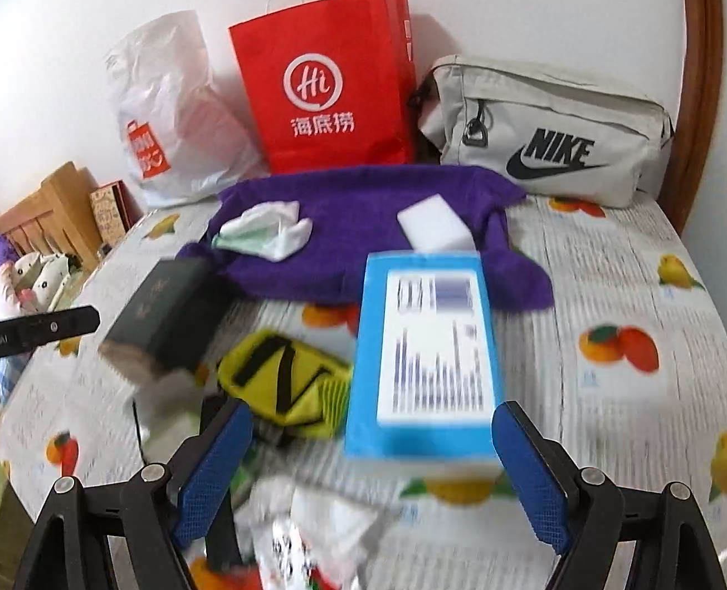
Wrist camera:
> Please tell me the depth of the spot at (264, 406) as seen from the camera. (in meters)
Maybe 0.225 m.
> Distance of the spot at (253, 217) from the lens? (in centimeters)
36.5 cm from the camera.
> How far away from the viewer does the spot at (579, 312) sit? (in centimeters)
26.9 cm from the camera.
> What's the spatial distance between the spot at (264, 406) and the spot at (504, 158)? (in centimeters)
38.8 cm
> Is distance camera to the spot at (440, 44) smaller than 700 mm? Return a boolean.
True
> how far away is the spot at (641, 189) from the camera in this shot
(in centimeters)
The camera is 45.3 cm from the spot at (641, 189).
